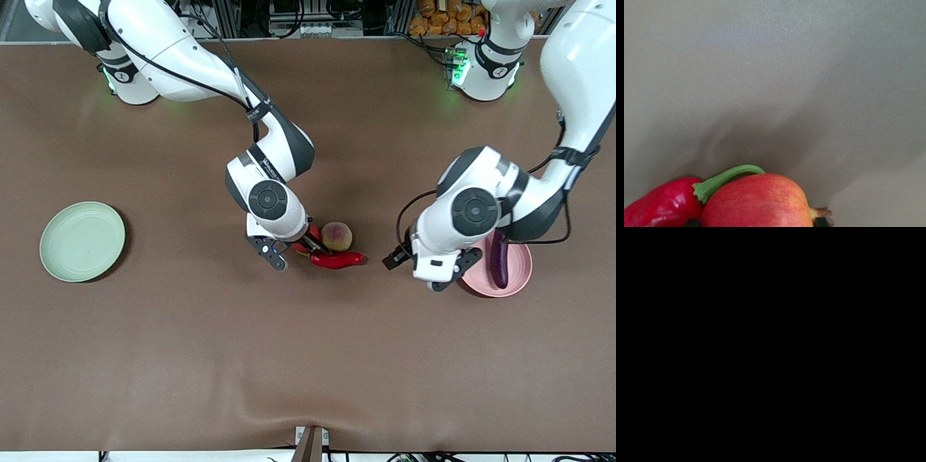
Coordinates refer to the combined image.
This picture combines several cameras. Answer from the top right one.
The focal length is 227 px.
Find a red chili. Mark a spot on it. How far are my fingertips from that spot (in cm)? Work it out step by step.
Where the fingertips would meet: at (757, 224), depth ≈ 16.4 cm
Red chili: at (650, 217), depth ≈ 14.5 cm
Forward = object depth - fingertip depth = 14.5 - 16.4 = -1.9 cm
Right of the fingertips ≈ -6.7 cm
Down from the fingertips ≈ -1.1 cm
Straight-line distance = √(forward² + right² + down²) = √((-1.9)² + (-6.7)² + (-1.1)²) = 7.1 cm
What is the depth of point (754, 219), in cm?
12.7
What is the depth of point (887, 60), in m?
0.153
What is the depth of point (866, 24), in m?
0.146
